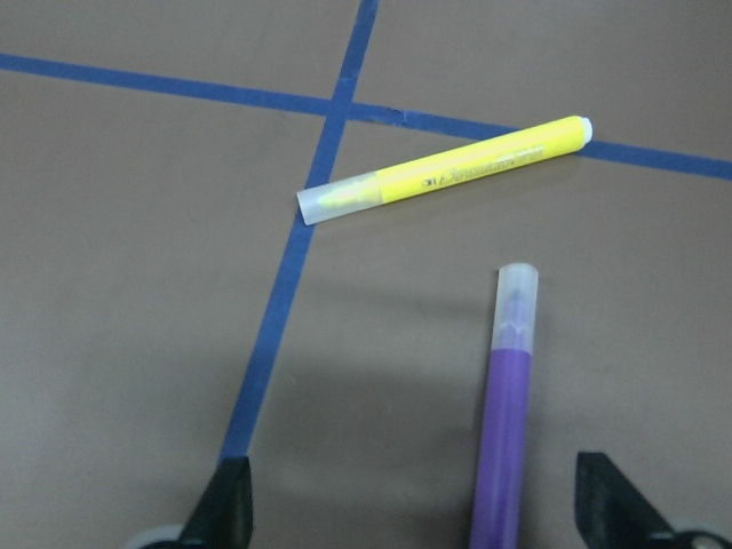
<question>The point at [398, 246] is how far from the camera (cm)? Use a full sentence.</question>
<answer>Judging by eye, the point at [398, 246] is 22.7 cm from the camera.</answer>
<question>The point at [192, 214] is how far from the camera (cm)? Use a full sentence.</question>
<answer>Judging by eye, the point at [192, 214] is 23.4 cm from the camera.</answer>
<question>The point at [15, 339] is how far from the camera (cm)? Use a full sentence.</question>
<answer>Judging by eye, the point at [15, 339] is 21.3 cm from the camera.</answer>
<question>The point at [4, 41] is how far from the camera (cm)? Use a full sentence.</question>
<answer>Judging by eye, the point at [4, 41] is 27.5 cm from the camera.</answer>
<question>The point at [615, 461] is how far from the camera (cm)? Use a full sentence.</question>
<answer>Judging by eye, the point at [615, 461] is 19.2 cm from the camera.</answer>
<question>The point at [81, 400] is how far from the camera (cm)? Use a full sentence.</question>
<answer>Judging by eye, the point at [81, 400] is 20.3 cm from the camera.</answer>
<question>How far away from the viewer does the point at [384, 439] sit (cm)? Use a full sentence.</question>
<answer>Measured from the camera, the point at [384, 439] is 19.6 cm away.</answer>
